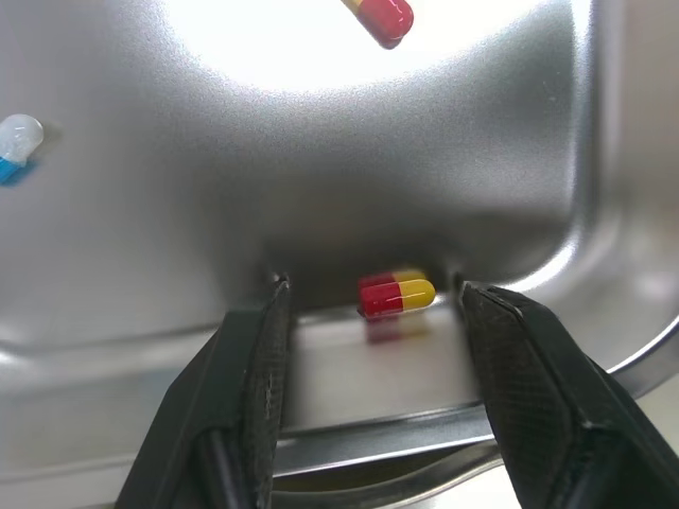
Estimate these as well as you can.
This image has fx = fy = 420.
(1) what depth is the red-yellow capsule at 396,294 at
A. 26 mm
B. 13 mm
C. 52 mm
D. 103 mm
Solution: D
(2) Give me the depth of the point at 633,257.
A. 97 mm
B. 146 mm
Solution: A
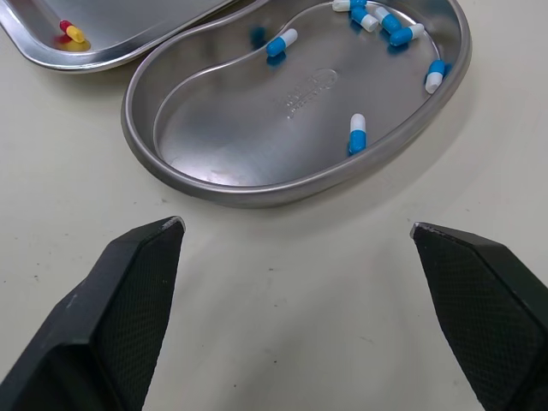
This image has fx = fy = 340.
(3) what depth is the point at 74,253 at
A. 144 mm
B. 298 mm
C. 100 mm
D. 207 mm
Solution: A
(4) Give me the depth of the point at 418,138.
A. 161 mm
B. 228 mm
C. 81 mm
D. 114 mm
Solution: A
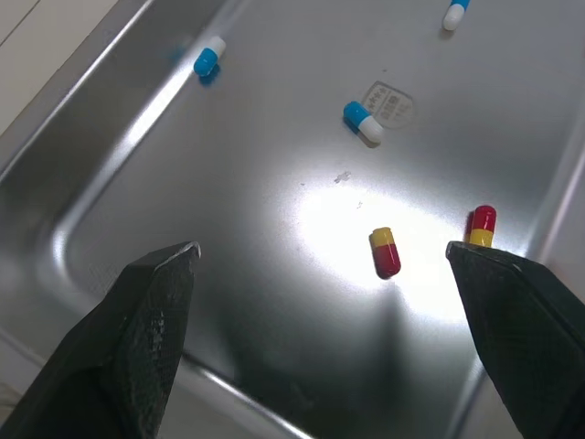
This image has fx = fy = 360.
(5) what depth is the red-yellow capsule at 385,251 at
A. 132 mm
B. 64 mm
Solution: A
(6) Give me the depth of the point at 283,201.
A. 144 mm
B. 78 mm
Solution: A
